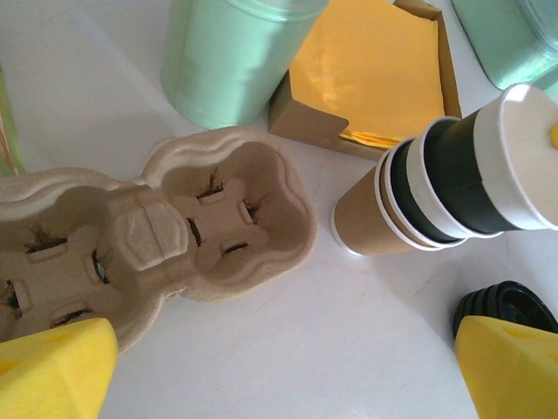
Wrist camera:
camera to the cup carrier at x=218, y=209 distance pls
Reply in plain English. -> About 25.4 centimetres.
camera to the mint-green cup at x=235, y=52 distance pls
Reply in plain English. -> About 23.4 centimetres.
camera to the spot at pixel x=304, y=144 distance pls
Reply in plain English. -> About 35.5 centimetres.
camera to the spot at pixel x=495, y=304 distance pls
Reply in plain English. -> About 32.0 centimetres.
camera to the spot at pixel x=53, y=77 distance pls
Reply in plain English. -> About 28.0 centimetres.
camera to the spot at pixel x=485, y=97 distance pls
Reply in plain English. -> About 51.2 centimetres.
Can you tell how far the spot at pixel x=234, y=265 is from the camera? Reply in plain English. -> It's about 21.7 centimetres away.
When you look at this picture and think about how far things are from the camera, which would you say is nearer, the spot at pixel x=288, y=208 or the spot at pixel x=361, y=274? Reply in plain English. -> The spot at pixel x=288, y=208, by the look of it.
